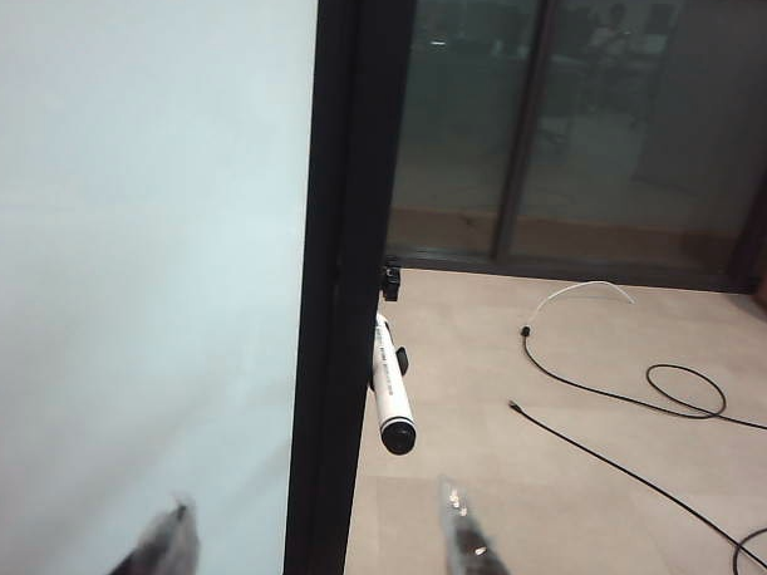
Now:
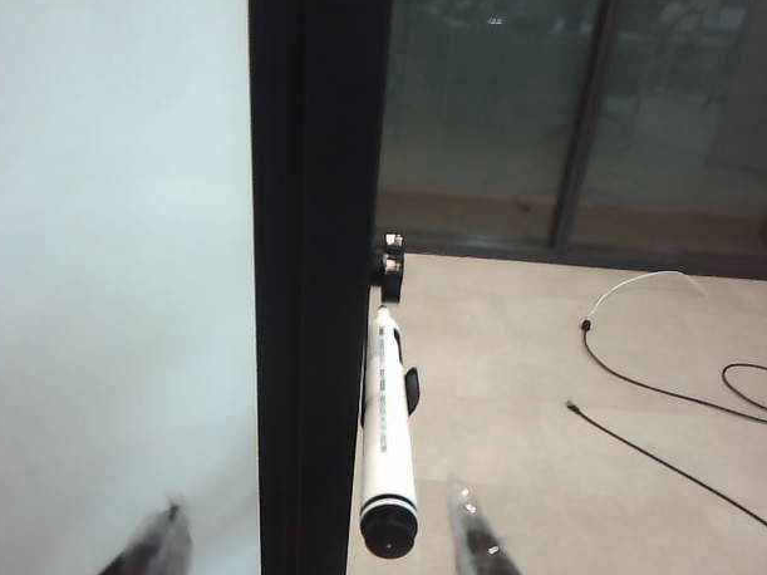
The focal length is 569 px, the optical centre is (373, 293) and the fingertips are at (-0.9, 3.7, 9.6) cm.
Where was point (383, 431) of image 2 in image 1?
[389, 383]
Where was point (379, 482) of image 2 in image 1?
[391, 411]
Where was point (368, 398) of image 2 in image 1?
[375, 366]
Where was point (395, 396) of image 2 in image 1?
[393, 363]
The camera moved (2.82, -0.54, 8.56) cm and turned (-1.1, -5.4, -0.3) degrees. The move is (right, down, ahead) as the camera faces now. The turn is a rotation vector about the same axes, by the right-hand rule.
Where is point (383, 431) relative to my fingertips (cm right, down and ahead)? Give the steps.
Match in image 1: (389, 383)
Lens distortion: small
Without the rotation = (389, 383) rotated by (1.1, 5.4, 0.3) degrees = (442, 373)
Shift in x = 442 - 383 = 59 px
Pixels from centre = 442 - 373 = 69 px
Depth = (focal length * move right - pixels from centre * move ahead) / shift = (569 * 2.82 - 69 * 8.56) / 59 = (1604.58 - 590.64) / 59 = 1013.94 / 59 = 17.2 cm
Right of the camera = (x - centre x) * depth / focal length = (383 - 373) * 17.2 / 569 = 0.3 cm
Down from the camera = (y - centre y) * depth / focal length = (431 - 293) * 17.2 / 569 = 4.2 cm
From the fingertips = (right, down, depth) - fingertips = (0.3, 4.2, 17.2) - (-0.9, 3.7, 9.6) = (1.2, 0.5, 7.6) cm
Is that point where the fingertips would close? no
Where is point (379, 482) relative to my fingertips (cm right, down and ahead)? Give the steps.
Match in image 1: (391, 411)
Lens distortion: small
Without the rotation = (391, 411) rotated by (1.1, 5.4, 0.3) degrees = (444, 401)
Shift in y = 401 - 482 = -81 px
Pixels from centre = 401 - 293 = 108 px
Depth = (focal length * move down - pixels from centre * move ahead) / shift = (569 * (-0.54) - 108 * 8.56) / (-81) = (-307.26 - 924.48) / (-81) = -1231.74 / (-81) = 15.2 cm
Right of the camera = (x - centre x) * depth / focal length = (379 - 373) * 15.2 / 569 = 0.2 cm
Down from the camera = (y - centre y) * depth / focal length = (482 - 293) * 15.2 / 569 = 5.0 cm
From the fingertips = (right, down, depth) - fingertips = (0.2, 5.0, 15.2) - (-0.9, 3.7, 9.6) = (1.1, 1.3, 5.6) cm
Is that point where the fingertips would close? no
